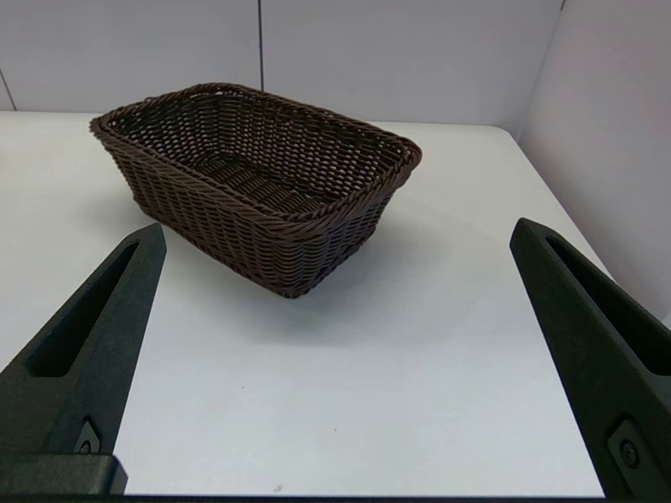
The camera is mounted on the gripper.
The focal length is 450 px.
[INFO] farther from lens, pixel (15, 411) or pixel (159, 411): pixel (159, 411)
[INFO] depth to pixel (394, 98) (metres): 0.686
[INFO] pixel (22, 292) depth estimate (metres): 0.378
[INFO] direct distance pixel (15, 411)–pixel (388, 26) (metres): 0.661
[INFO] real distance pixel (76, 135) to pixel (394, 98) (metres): 0.475
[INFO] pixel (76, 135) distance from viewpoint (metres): 0.631
